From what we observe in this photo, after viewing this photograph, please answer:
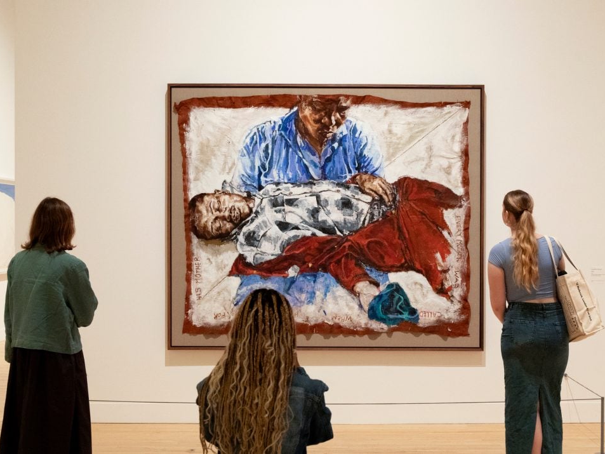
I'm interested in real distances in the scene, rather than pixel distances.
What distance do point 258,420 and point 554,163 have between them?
350 cm

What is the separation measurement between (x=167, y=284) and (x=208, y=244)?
0.45m

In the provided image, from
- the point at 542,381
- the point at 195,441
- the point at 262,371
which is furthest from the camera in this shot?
the point at 195,441

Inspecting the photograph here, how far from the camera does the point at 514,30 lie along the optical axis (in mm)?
4325

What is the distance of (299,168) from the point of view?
4254 mm

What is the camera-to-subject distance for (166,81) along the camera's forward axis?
14.2 feet

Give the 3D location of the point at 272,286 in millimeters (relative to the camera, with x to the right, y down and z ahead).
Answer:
(-230, 456, 4254)

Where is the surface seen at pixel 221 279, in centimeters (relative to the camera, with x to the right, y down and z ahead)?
(-62, 40, 427)

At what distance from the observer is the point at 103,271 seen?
4335mm

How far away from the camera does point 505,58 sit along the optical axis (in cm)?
432

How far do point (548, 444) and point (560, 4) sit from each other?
3.29m

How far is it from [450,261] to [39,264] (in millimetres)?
2890

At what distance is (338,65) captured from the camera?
4309mm

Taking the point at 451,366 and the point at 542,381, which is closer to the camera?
the point at 542,381

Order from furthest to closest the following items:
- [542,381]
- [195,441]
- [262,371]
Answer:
1. [195,441]
2. [542,381]
3. [262,371]

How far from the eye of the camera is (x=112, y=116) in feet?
14.2

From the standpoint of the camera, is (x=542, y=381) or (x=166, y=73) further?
(x=166, y=73)

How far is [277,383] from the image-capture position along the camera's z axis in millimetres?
1825

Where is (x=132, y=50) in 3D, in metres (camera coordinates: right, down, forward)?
(-1.33, -1.38, 4.32)

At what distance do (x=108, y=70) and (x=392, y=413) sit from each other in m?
3.49

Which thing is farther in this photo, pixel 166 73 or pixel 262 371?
pixel 166 73

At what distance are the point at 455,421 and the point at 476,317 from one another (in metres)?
0.84

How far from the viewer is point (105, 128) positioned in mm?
4327
